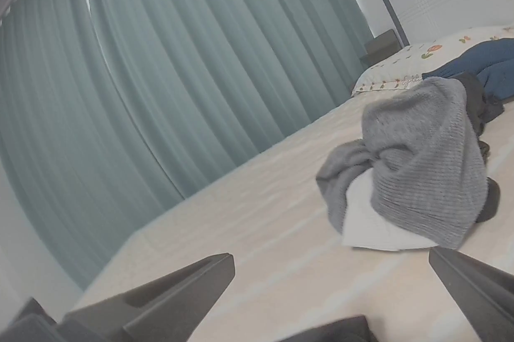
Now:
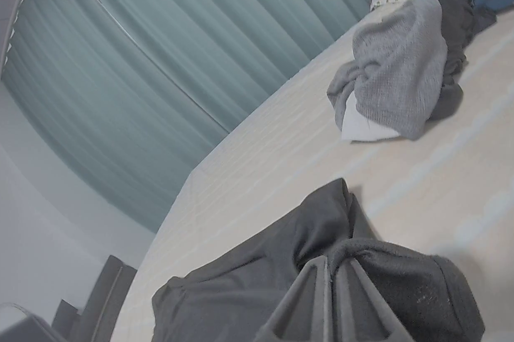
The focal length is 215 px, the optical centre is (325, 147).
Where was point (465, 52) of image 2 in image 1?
[485, 141]
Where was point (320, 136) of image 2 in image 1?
[304, 231]
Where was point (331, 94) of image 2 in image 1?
[321, 179]
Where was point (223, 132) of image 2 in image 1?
[178, 197]
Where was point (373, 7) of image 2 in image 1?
[355, 93]
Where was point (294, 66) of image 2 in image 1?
[267, 141]
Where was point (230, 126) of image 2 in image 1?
[186, 192]
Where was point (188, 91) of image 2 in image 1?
[150, 143]
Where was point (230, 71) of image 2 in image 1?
[199, 133]
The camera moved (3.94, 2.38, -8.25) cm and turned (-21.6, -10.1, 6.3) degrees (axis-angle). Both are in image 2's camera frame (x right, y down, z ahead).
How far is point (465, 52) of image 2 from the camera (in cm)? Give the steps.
Match in image 1: (485, 141)
Lens distortion: too large to triangulate
Depth by eye: about 28.0 cm
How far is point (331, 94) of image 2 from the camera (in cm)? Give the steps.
Match in image 1: (321, 179)
Lens distortion: small
Without the rotation = (321, 179) rotated by (21.6, 10.1, -6.3) degrees = (359, 95)
Shift in x = 359 - 331 = 28 px
Pixels from centre = 359 - 325 = 34 px
Depth = (focal length * move right - pixels from centre * move ahead) / shift = (215 * 3.94 - 34 * (-8.25)) / 28 = (847.1 - (-280.5)) / 28 = 1127.6 / 28 = 40.3 cm
